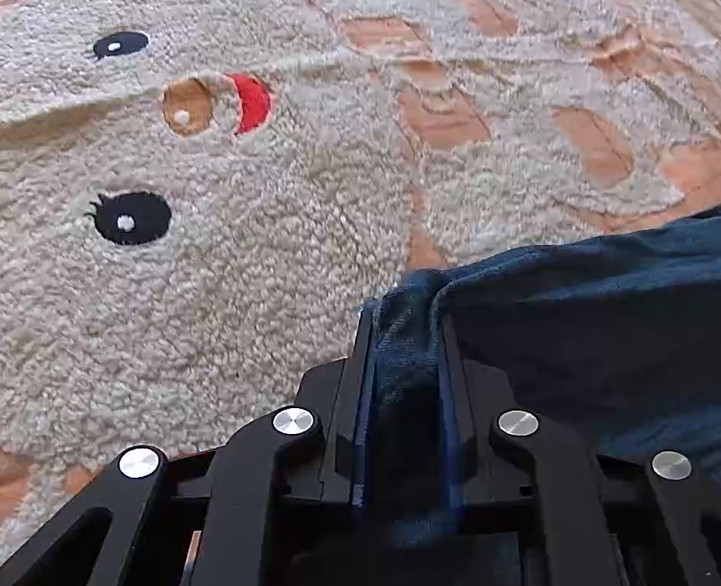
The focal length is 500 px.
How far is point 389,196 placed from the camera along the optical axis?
0.20 metres

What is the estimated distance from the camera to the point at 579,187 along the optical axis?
23.0 centimetres

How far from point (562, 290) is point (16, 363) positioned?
0.599 feet

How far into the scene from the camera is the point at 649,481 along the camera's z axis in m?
0.06

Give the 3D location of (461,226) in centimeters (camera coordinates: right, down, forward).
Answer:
(4.2, -2.7, 20.2)

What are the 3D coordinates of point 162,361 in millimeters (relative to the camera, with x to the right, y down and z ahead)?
(-65, 24, 155)

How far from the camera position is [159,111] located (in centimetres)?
19.9

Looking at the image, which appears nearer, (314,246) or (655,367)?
(655,367)

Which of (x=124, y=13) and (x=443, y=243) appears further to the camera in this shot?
(x=124, y=13)

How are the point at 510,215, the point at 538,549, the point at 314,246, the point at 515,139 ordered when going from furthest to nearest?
the point at 515,139 → the point at 510,215 → the point at 314,246 → the point at 538,549

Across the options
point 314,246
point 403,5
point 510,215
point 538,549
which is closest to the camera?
point 538,549

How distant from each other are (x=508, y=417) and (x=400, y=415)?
0.04 metres

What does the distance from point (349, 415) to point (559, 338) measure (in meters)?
0.08

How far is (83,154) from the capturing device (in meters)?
0.18

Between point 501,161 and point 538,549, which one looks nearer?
point 538,549

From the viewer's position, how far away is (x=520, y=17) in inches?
11.78

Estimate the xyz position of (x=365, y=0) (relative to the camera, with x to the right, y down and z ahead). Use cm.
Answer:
(0.1, -17.8, 26.8)

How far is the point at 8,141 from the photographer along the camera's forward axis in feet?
0.57

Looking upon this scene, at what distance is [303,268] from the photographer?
179 mm

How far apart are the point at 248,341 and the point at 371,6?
22.0cm

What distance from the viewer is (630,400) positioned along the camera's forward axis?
0.467 feet

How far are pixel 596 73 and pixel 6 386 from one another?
364mm

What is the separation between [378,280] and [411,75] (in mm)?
125
